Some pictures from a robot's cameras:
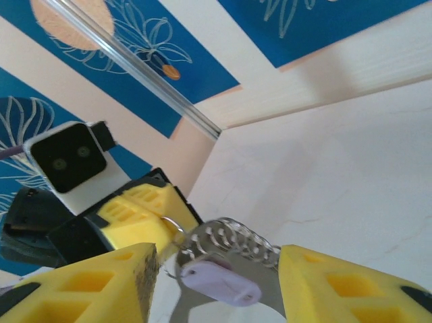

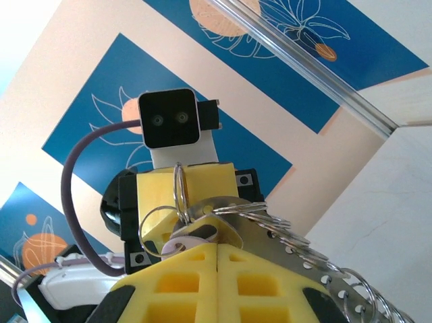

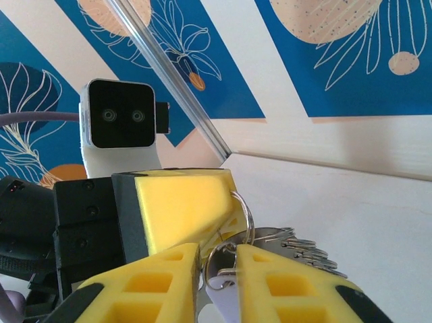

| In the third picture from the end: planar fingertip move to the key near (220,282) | 1 millimeter to the right / 46 millimeters down |
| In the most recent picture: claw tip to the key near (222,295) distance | 20 millimeters |
